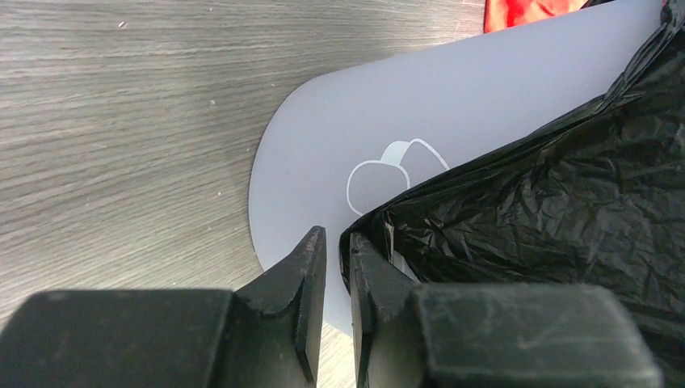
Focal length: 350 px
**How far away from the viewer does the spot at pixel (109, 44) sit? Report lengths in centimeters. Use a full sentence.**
From where the picture was taken, the spot at pixel (109, 44) is about 16 centimeters away.

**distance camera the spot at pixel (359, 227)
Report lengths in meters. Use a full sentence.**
From the lens, the spot at pixel (359, 227) is about 0.14 meters away.

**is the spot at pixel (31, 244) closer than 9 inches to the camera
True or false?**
True

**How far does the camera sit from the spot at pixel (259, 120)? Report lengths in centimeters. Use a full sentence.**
The distance from the camera to the spot at pixel (259, 120) is 22 centimeters.

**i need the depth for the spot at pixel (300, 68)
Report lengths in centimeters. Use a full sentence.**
The camera is separated from the spot at pixel (300, 68) by 24 centimeters.

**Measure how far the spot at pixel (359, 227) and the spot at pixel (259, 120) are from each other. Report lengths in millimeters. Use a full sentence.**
The distance from the spot at pixel (359, 227) to the spot at pixel (259, 120) is 117 millimeters.

